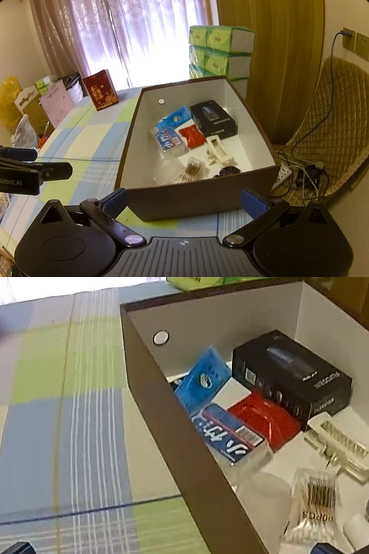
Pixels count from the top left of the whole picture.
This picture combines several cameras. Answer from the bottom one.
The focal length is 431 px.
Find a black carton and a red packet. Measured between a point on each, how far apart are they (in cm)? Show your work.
Black carton: pixel (292, 377), depth ≈ 46.4 cm
Red packet: pixel (266, 418), depth ≈ 45.4 cm
Gap across the image ≈ 5.7 cm
Depth gap = 46.4 - 45.4 = 1.0 cm
Distance = sqrt(gap across the image^2 + depth gap^2) = sqrt(5.7^2 + 1.0^2) = 5.8 cm
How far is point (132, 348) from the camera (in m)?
0.442
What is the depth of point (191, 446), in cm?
33.6
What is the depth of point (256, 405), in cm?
46.2
